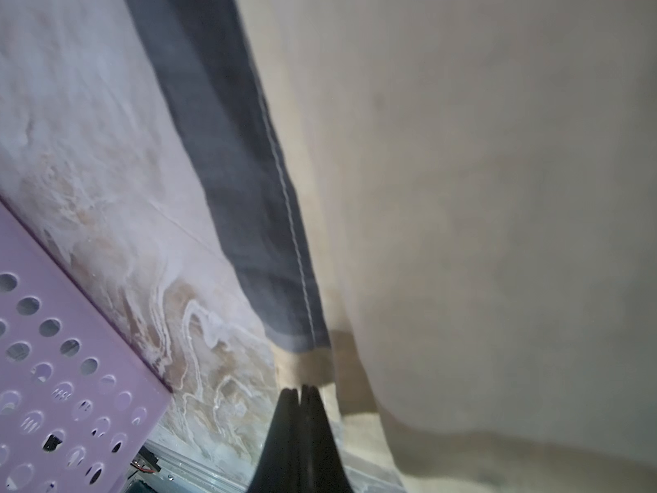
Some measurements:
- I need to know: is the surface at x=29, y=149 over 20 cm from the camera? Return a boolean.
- False
